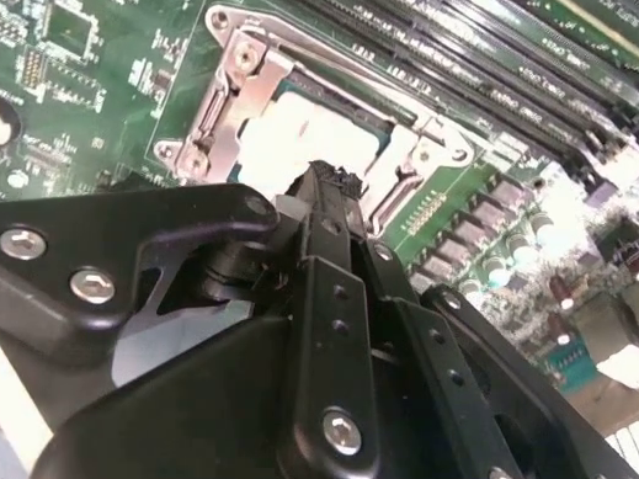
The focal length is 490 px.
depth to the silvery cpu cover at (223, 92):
16.2cm.
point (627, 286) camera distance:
20.8cm.
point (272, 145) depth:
17.1cm.
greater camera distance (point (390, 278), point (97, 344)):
Point (390, 278).
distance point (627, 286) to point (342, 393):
18.5cm.
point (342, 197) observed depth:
14.3cm.
